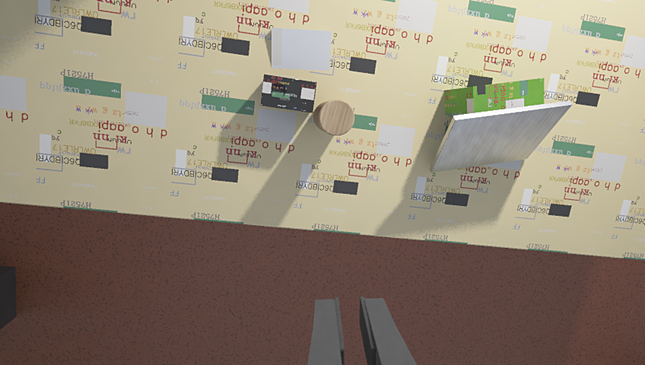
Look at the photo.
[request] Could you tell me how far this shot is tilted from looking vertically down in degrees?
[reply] 12
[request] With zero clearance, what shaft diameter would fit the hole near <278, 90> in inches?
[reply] 0.8
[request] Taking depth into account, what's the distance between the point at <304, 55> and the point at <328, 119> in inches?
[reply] 4.8
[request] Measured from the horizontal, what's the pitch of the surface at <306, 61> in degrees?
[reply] 10
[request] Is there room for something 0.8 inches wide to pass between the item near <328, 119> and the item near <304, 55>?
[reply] Yes
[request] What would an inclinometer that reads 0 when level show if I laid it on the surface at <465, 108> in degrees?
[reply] 90
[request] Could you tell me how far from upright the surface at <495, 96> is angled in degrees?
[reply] 90
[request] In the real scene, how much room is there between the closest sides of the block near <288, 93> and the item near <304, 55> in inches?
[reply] 0.5
